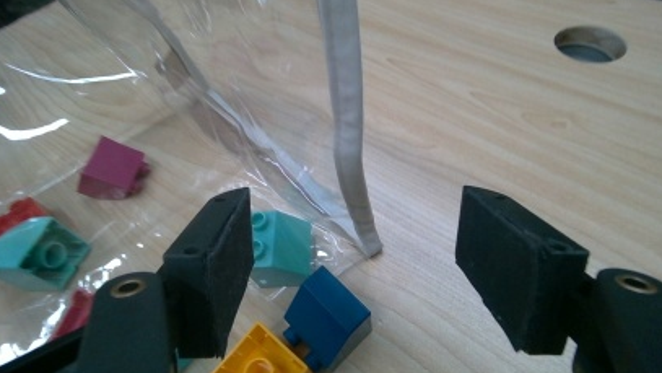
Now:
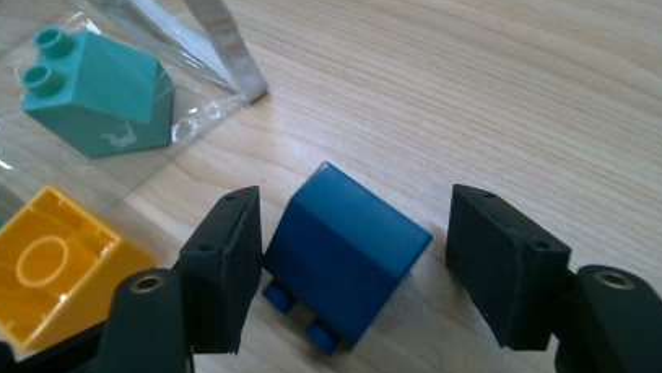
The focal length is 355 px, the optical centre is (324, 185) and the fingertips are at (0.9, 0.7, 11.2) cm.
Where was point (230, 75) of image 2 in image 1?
[357, 236]
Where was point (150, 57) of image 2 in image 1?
[307, 224]
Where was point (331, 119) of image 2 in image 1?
[424, 276]
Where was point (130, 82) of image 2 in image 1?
[298, 245]
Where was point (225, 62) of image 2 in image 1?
[356, 226]
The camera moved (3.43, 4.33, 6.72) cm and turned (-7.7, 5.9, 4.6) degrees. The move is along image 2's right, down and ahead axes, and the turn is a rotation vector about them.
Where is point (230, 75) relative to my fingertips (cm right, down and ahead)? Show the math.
Same point in image 1: (357, 236)
Lens distortion: small
Corrected for the turn = (357, 236) rotated by (7.7, -5.9, -4.6) degrees = (322, 187)
Shift in y = 187 - 75 = 112 px
Pixels from centre = 187 - 185 = 2 px
Depth = (focal length * move down - pixels from centre * move ahead) / shift = (355 * 4.33 - 2 * 6.72) / 112 = (1537.15 - 13.44) / 112 = 1523.71 / 112 = 13.6 cm
Right of the camera = (x - centre x) * depth / focal length = (230 - 324) * 13.6 / 355 = -3.6 cm
Down from the camera = (y - centre y) * depth / focal length = (75 - 185) * 13.6 / 355 = -4.2 cm
From the fingertips = (right, down, depth) - fingertips = (-3.6, -4.2, 13.6) - (0.9, 0.7, 11.2) = (-4.5, -4.9, 2.4) cm
Would the fingertips close on that exact spot? no
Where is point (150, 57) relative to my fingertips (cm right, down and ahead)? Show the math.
Same point in image 1: (307, 224)
Lens distortion: small
Corrected for the turn = (307, 224) rotated by (7.7, -5.9, -4.6) degrees = (272, 179)
Shift in x = 272 - 150 = 122 px
Pixels from centre = 272 - 324 = -52 px
Depth = (focal length * move right - pixels from centre * move ahead) / shift = (355 * 3.43 - (-52) * 6.72) / 122 = (1217.65 - (-349.44)) / 122 = 1567.09 / 122 = 12.8 cm
Right of the camera = (x - centre x) * depth / focal length = (150 - 324) * 12.8 / 355 = -6.3 cm
Down from the camera = (y - centre y) * depth / focal length = (57 - 185) * 12.8 / 355 = -4.6 cm
From the fingertips = (right, down, depth) - fingertips = (-6.3, -4.6, 12.8) - (0.9, 0.7, 11.2) = (-7.2, -5.3, 1.6) cm
Would the fingertips close on that exact spot? no
